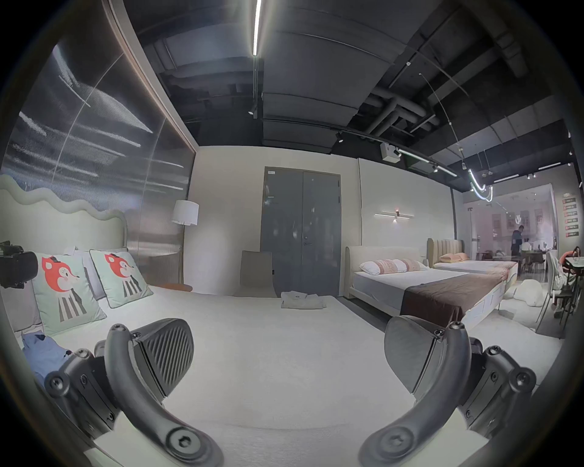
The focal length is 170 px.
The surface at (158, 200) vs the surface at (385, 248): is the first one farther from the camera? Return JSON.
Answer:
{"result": false}
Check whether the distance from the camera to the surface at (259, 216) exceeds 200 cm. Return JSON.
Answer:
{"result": true}
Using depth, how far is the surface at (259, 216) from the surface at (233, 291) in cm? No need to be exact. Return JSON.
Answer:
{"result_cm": 135}
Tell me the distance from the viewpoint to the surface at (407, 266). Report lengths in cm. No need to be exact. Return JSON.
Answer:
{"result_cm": 262}
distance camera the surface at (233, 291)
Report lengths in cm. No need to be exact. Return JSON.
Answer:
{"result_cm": 272}
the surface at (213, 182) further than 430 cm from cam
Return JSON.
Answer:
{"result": false}
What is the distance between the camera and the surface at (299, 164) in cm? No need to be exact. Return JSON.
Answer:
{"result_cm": 306}
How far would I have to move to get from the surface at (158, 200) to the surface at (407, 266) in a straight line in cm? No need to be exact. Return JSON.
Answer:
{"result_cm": 406}
